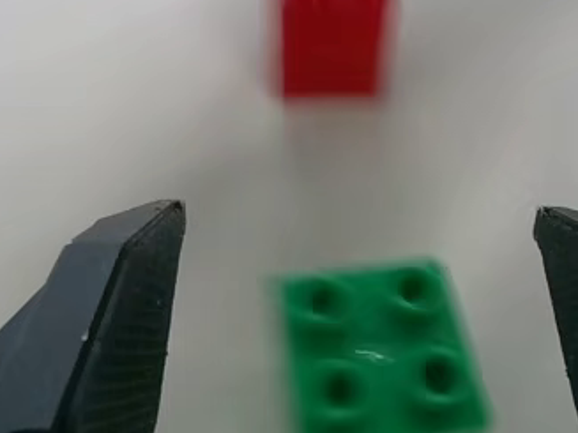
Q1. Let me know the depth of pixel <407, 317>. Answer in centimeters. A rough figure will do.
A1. roughly 12 cm

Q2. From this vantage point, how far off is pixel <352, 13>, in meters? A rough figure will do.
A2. roughly 0.18 m

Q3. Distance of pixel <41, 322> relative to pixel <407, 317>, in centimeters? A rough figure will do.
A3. roughly 7 cm

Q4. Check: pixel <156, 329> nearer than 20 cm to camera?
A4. yes

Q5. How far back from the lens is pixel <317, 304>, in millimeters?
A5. roughly 125 mm

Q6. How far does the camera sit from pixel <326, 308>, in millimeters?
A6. roughly 125 mm

